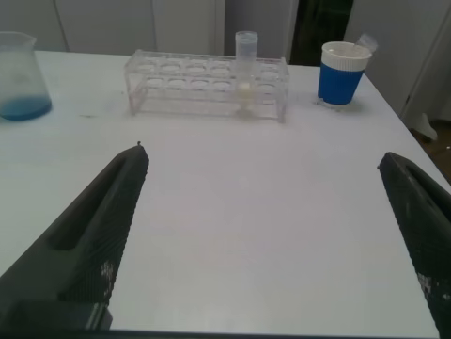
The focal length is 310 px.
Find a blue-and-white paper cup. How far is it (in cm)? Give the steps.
Pixel: (346, 56)
Edges: (341, 105), (347, 43)
Size in pixels = √((347 − 341)² + (105 − 43)²) = 62 px
Real size ≈ 10.1 cm
Depth = focal length × real size / size in pixels = 310 × 10.1 / 62 = 50.5 cm
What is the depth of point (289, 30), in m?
1.135
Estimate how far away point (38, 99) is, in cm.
44.6
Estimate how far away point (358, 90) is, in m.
0.577
